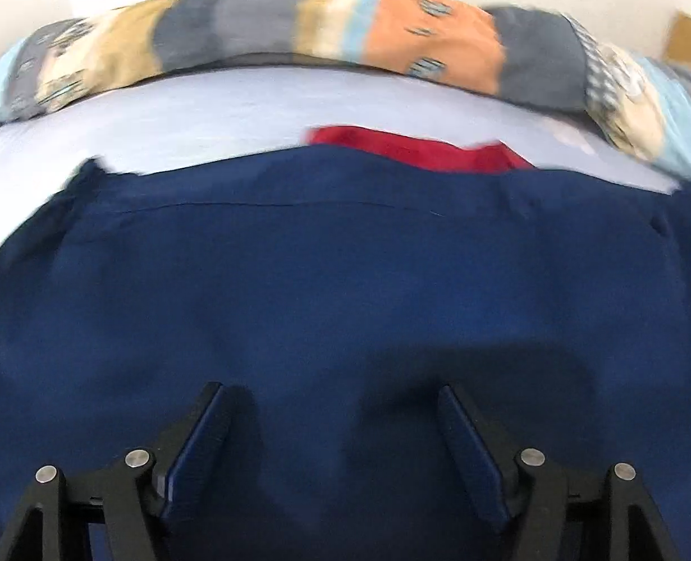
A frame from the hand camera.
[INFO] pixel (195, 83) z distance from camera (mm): 380
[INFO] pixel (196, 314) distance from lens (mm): 128
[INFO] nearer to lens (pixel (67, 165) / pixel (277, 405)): pixel (277, 405)
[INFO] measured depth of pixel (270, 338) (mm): 123
